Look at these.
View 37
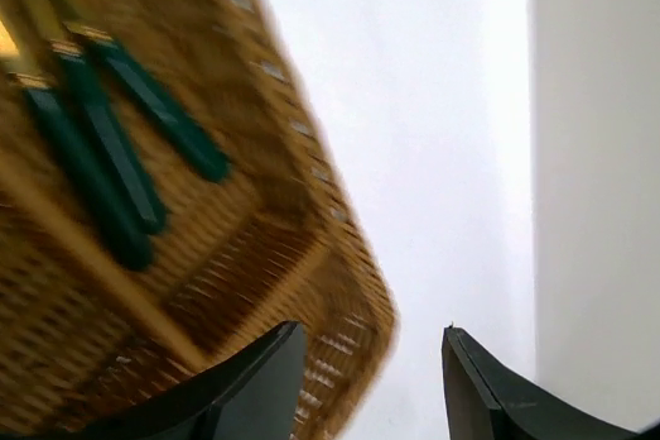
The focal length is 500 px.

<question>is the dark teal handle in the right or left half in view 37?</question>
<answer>Left</answer>
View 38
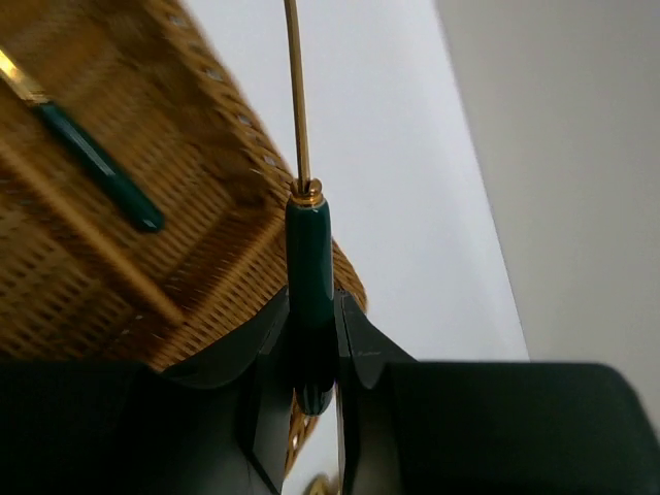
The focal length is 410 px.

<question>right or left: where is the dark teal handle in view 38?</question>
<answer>Left</answer>
